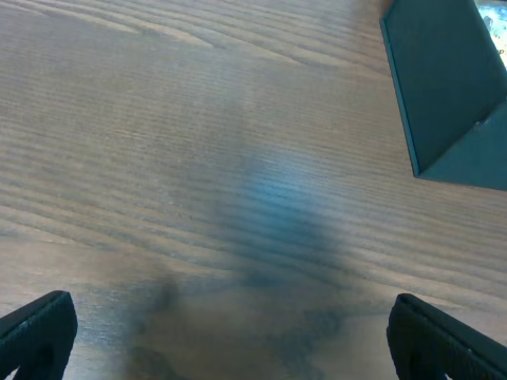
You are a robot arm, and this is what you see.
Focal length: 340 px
sideways and vertical correction to aim the gripper at the box near 484,131? right: 148 mm, up: 17 mm
How far is the box near 484,131 in front of your fingers, counting only the direction they point? about 121 mm
